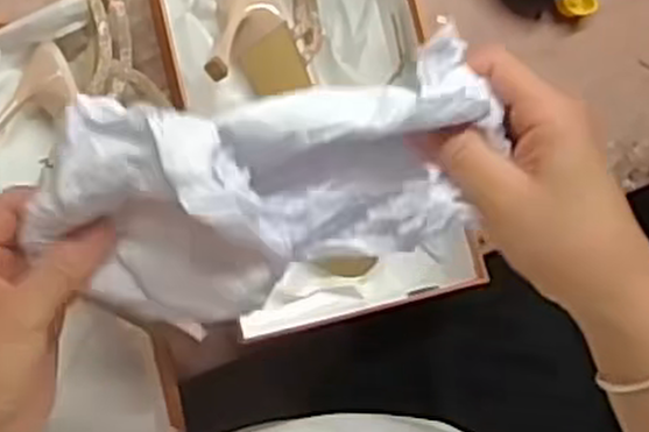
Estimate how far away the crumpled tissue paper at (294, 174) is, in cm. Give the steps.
Edges: (20, 236), (507, 144)
Real span ≈ 21.6 cm
Span in pixels = √((507 - 20)² + (236 - 144)²) = 496 px
Focal length ≈ 920 px
Distance = focal length × real span / span in pixels = 920 × 21.6 / 496 = 40.1 cm
